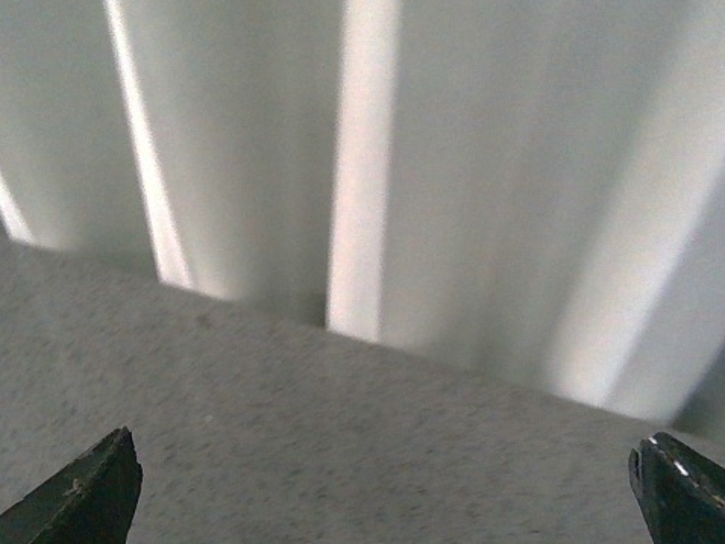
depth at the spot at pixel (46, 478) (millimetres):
345
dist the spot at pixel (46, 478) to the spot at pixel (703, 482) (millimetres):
366
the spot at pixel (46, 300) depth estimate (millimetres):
471
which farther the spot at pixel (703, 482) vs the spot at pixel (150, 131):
spot at pixel (150, 131)
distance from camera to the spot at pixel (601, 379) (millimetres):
404
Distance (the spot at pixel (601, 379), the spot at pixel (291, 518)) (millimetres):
221
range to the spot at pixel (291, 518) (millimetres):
332
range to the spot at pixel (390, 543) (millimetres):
324
